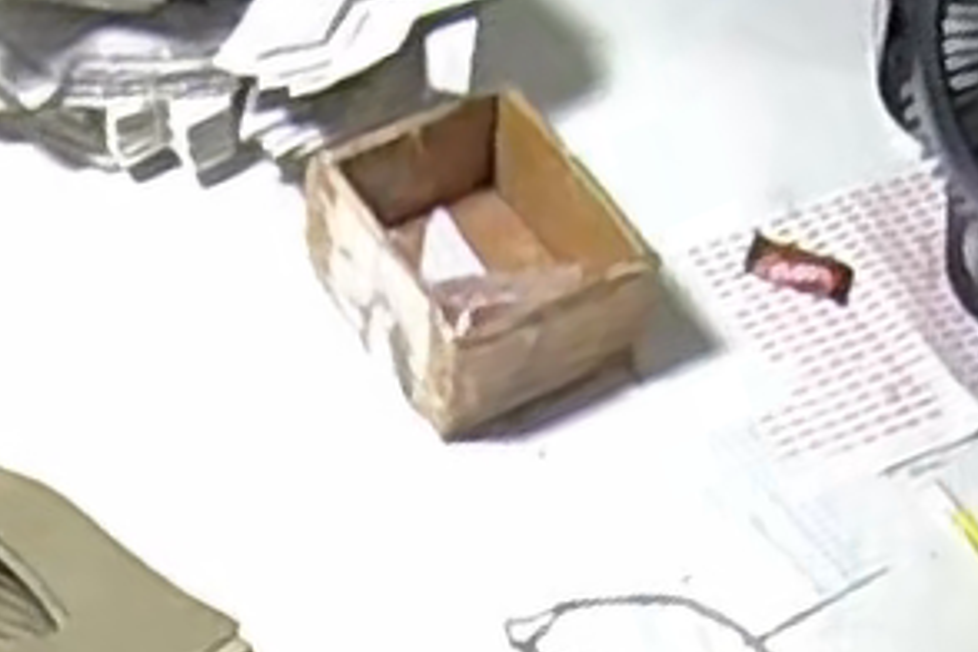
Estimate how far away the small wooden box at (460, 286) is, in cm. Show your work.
Opposite edges: (415, 120), (546, 402)
Real span ≈ 13.2 cm
Span in the image = √((546 - 415)² + (402 - 120)²) = 311 px
Focal length ≈ 1950 px
Distance = focal length × real span / span in the image = 1950 × 13.2 / 311 = 82.8 cm
